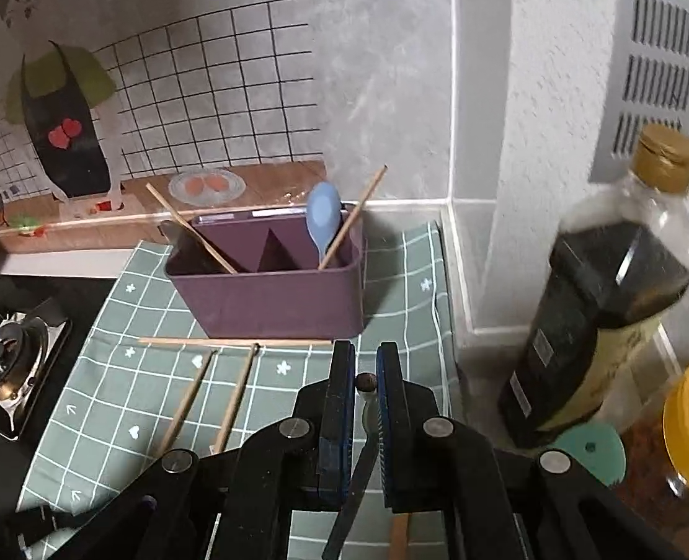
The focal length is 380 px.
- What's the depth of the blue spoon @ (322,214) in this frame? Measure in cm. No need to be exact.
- 36 cm
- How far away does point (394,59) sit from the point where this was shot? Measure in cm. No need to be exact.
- 34 cm
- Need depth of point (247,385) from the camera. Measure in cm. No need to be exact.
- 36 cm
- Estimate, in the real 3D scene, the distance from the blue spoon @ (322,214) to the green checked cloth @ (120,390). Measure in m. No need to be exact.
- 0.30 m
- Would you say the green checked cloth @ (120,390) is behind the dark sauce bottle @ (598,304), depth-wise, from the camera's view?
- yep
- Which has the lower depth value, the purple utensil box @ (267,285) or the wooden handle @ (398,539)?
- the wooden handle
